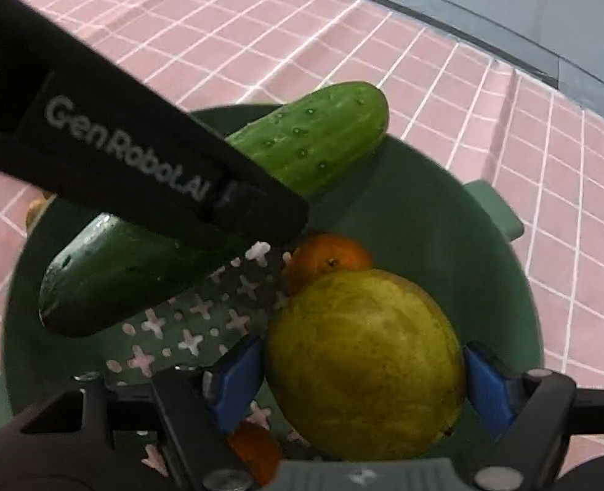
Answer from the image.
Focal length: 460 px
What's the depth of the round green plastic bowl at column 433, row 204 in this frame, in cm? 20.2 cm
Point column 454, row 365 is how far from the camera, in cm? 11.8 cm
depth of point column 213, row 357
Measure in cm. 22.0 cm
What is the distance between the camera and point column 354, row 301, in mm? 121 mm
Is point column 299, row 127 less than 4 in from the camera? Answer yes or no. no
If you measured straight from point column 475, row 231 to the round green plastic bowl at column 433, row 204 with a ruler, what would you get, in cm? 2.4 cm
